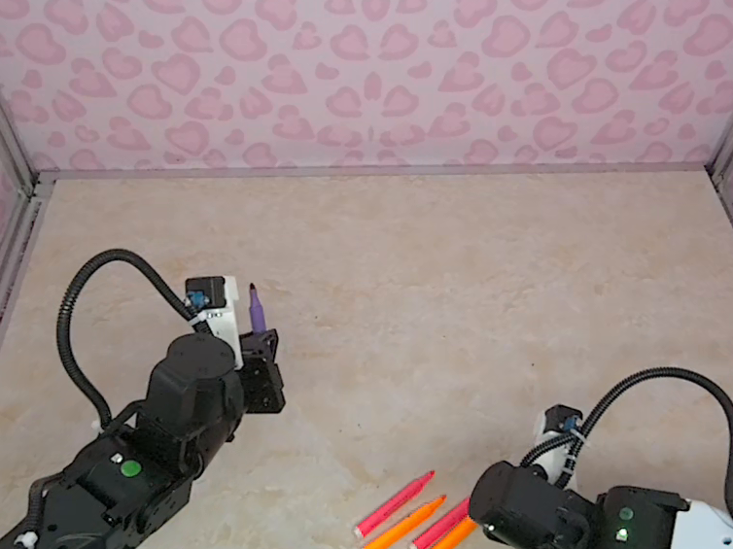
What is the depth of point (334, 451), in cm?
92.2
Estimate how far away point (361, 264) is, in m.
1.111
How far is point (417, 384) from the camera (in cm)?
98.8
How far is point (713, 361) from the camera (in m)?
1.006
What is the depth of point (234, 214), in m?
1.184
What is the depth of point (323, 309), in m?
1.061
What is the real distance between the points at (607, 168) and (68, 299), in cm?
99.2
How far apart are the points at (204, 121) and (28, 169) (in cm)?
32.2
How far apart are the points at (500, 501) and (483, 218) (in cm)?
62.6
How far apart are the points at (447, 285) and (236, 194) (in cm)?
38.3
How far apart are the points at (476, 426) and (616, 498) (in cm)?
35.3
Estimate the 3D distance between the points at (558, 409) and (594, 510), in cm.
13.7
